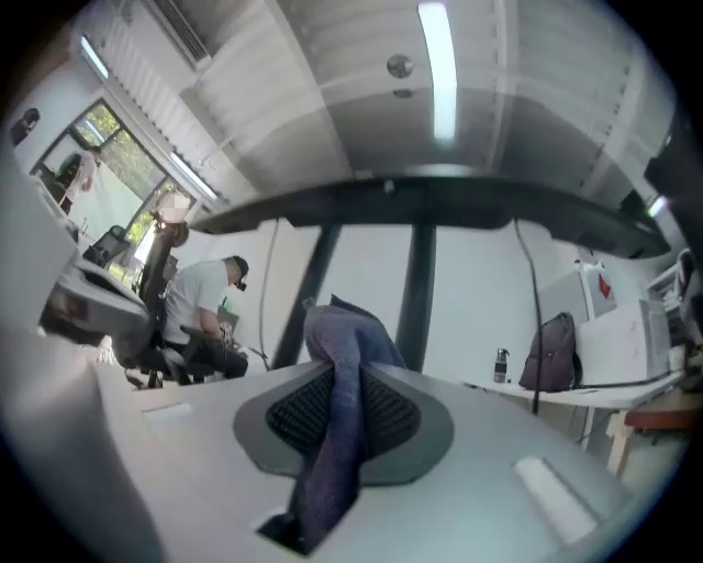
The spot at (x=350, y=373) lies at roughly 96 millimetres from the camera.
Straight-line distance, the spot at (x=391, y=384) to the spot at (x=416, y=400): 15 millimetres.
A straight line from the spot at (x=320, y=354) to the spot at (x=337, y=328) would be 23 millimetres long.
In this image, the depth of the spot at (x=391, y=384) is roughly 77 millimetres.
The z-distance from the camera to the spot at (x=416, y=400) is 67 millimetres.
